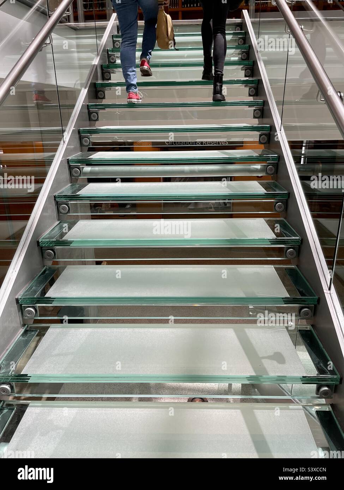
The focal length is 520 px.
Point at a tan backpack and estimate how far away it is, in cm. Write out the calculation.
Position in the image: (165, 30)
Opposite edges: (162, 6), (167, 49)
Apparent size = √((167 - 162)² + (49 - 6)²) = 43 px
Real size ≈ 36.3 cm
Depth = focal length · real size / apparent size = 520 · 36.3 / 43 = 439.0 cm
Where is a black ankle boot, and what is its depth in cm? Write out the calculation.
Position in the image: (218, 88)
Opposite edges: (218, 73), (218, 101)
Apparent size = 101 - 73 = 28 px
Real size ≈ 22.2 cm
Depth = focal length · real size / apparent size = 520 · 22.2 / 28 = 412.3 cm
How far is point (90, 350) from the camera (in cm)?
283.3
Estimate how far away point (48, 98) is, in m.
3.494
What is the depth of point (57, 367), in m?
2.741
